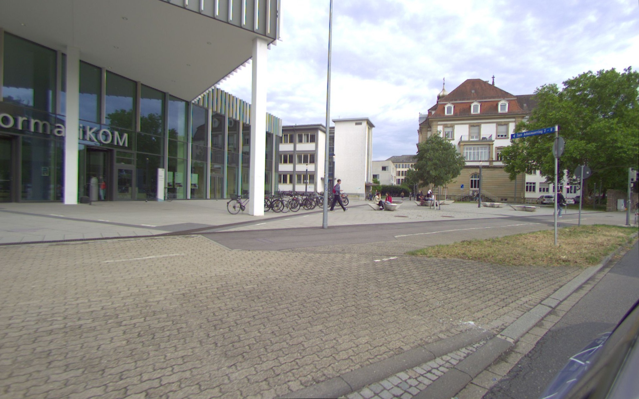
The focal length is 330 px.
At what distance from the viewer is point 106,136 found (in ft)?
67.3

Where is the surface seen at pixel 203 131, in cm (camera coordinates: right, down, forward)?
(-990, -547, 2941)

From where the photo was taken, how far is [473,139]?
56155 mm

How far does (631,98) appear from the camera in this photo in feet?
121

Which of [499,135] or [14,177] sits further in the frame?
[499,135]

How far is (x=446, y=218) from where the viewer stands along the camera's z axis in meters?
16.9

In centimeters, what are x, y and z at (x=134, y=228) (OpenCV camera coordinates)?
(-521, 91, 950)

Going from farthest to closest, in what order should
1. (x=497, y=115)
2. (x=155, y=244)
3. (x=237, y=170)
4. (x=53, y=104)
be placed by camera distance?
(x=497, y=115) → (x=237, y=170) → (x=53, y=104) → (x=155, y=244)

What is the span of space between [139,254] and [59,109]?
53.2ft

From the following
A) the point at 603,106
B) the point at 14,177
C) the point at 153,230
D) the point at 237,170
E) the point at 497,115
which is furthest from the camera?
the point at 497,115

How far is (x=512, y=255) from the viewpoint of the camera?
24.6ft

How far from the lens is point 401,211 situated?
20.1m

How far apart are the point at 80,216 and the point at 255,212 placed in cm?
671

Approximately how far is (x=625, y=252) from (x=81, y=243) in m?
13.9

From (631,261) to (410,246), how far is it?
5.17 m

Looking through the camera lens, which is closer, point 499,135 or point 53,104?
point 53,104

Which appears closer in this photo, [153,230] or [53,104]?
[153,230]

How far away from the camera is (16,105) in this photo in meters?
16.0

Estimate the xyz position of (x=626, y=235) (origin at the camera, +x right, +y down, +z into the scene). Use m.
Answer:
(11.08, 1.36, 11.76)

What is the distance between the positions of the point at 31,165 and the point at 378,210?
64.7 ft

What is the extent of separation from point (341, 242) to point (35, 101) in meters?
19.3

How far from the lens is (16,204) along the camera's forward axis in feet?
50.4

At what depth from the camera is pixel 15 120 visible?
16.1 m
